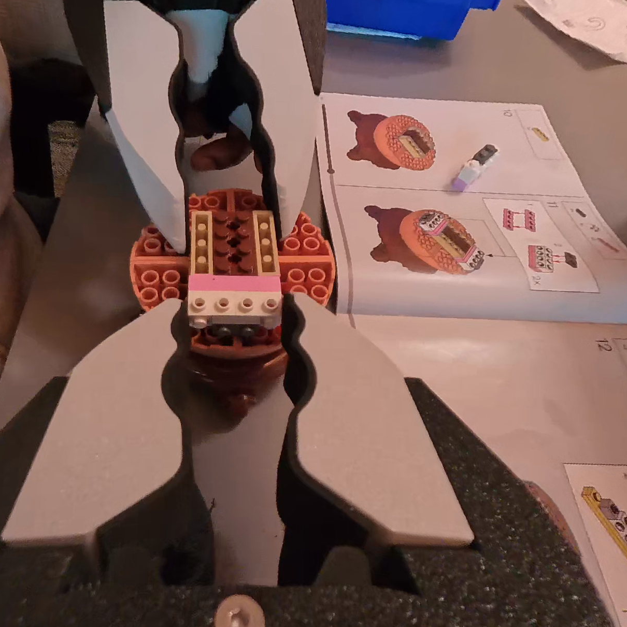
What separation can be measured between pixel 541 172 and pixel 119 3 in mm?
279

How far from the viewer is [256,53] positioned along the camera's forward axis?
0.16m

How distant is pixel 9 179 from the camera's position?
19.6 centimetres

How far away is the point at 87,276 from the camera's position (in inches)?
8.14

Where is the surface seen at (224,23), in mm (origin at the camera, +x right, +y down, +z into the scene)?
(-41, -123, 181)

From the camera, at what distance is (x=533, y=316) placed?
24.7 centimetres

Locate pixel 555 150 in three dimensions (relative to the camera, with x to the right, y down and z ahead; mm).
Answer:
(163, -113, 336)

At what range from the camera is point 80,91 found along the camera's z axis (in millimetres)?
334

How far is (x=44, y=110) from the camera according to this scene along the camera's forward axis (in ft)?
1.11

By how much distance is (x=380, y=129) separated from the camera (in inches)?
12.47

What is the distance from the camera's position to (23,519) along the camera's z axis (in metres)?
0.06

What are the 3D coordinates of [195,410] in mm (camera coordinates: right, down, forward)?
(-56, 45, 182)

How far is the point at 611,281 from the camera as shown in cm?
26.0
